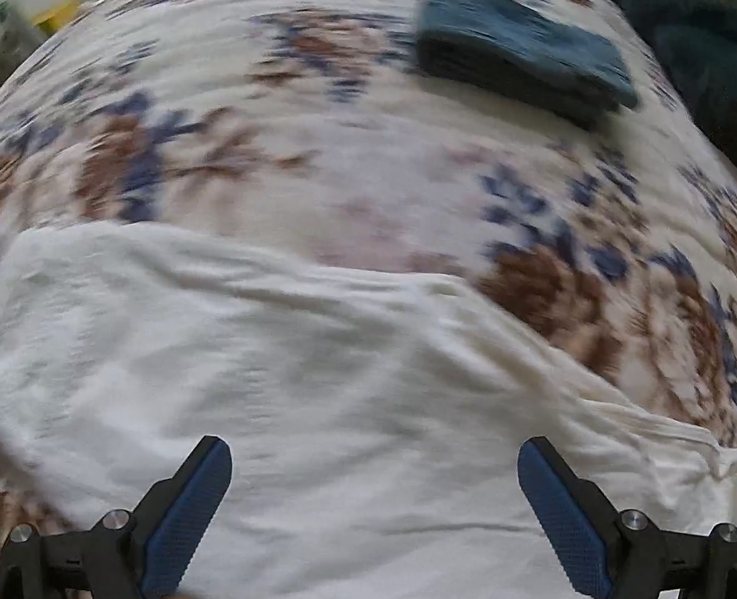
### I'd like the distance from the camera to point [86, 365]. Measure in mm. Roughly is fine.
179 mm.

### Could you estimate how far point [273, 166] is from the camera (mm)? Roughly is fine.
283 mm.

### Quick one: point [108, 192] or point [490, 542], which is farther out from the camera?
Point [108, 192].

